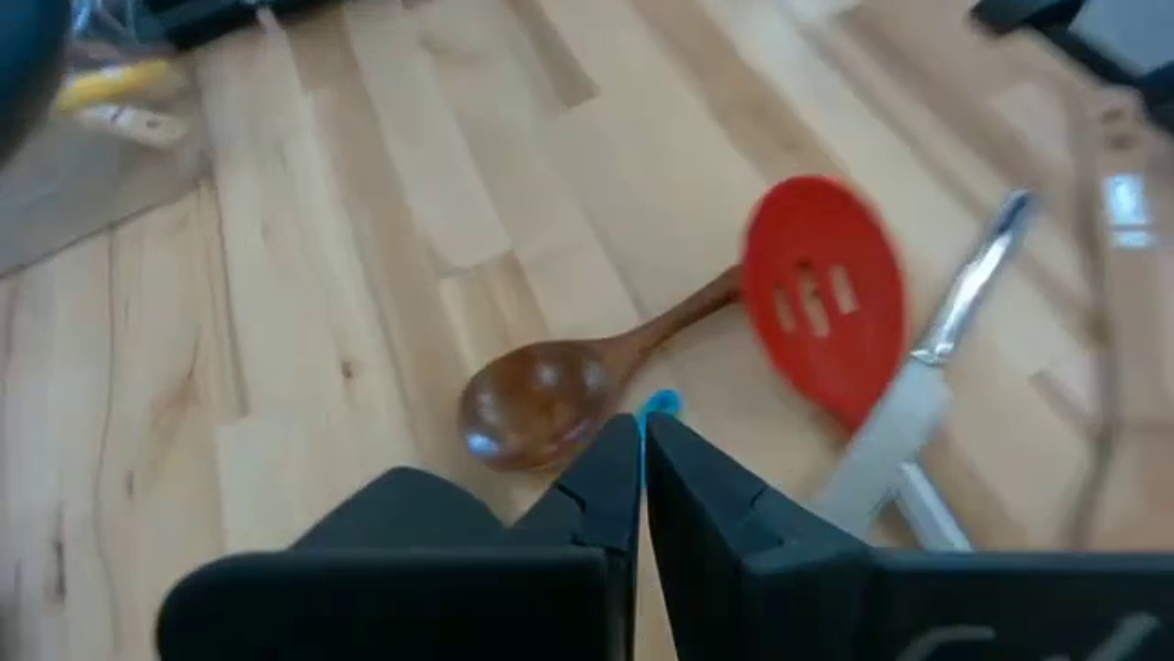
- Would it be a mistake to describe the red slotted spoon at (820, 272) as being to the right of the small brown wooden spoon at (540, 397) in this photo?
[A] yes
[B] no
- [B] no
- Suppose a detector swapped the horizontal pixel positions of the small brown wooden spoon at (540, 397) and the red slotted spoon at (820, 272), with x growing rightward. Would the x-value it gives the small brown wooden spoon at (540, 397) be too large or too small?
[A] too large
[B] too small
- [A] too large
